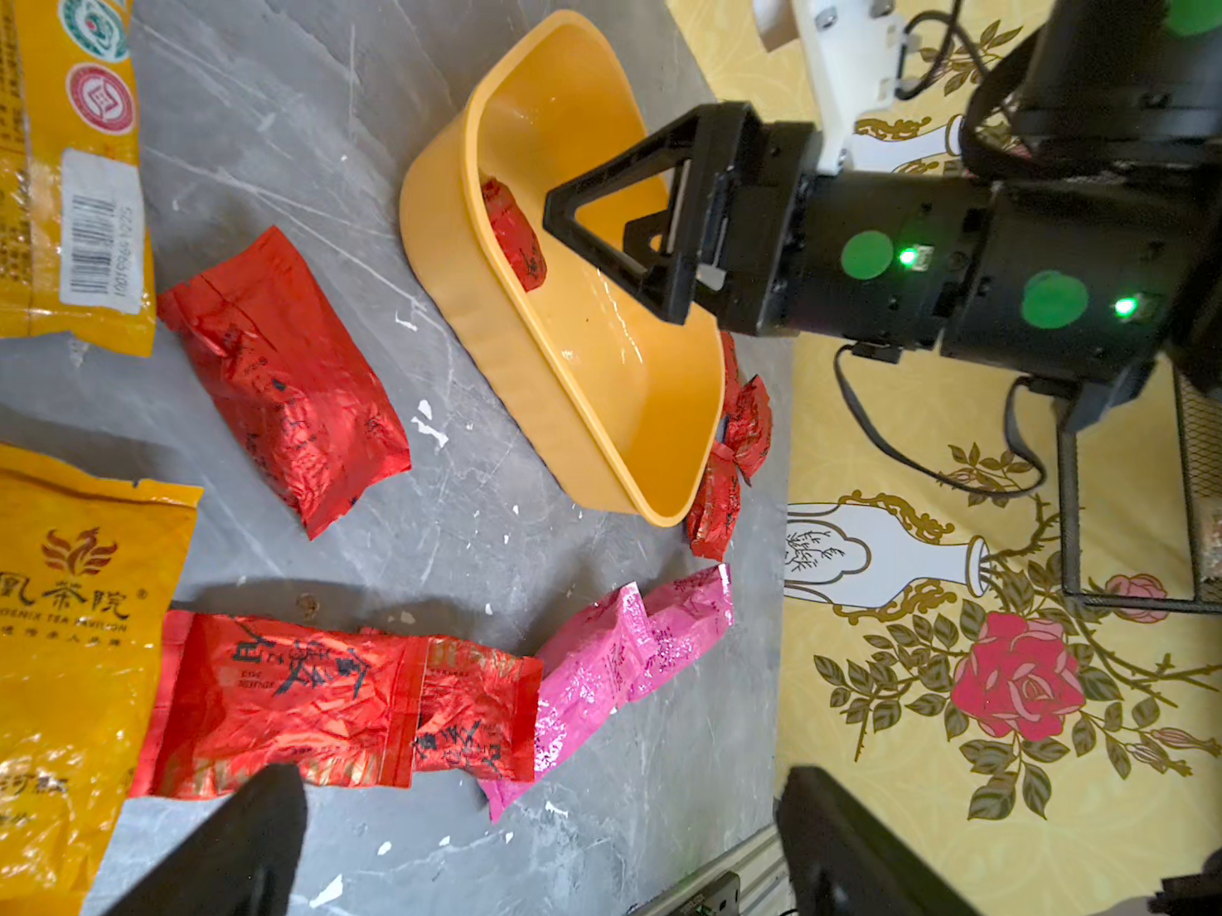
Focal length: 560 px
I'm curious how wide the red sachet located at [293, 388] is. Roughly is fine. 2 inches.
